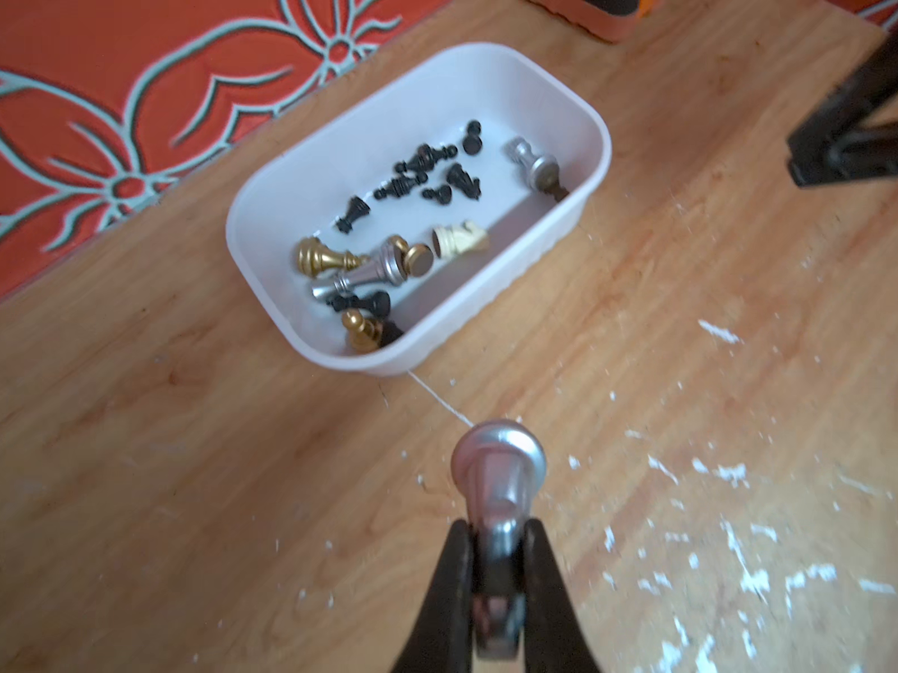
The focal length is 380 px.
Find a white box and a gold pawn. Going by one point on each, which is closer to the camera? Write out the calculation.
White box: at (481, 82), depth ≈ 31.3 cm
Gold pawn: at (317, 258), depth ≈ 28.0 cm
Comparison: 28.0 < 31.3
Answer: gold pawn
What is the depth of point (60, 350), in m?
0.29
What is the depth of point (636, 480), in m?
0.24
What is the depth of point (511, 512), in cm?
8.9
